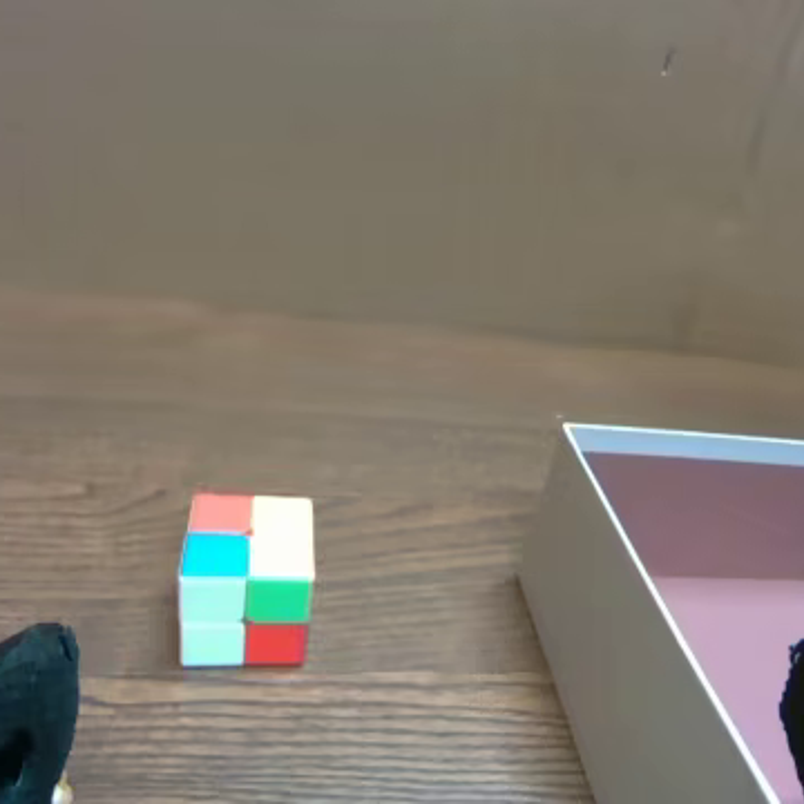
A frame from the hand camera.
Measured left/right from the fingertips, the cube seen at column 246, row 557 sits 72 mm left.
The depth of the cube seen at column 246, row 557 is 277 mm.
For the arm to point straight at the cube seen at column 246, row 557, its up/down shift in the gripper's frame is 102 mm down.
